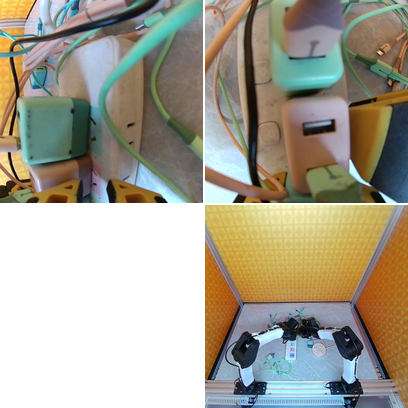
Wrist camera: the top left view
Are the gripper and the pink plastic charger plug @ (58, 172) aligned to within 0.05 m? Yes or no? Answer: yes
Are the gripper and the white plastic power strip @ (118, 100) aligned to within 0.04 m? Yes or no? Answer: no
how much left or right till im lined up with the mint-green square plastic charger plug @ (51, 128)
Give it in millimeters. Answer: 30 mm to the left
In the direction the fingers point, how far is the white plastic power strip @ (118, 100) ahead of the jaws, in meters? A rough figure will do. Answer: approximately 0.02 m
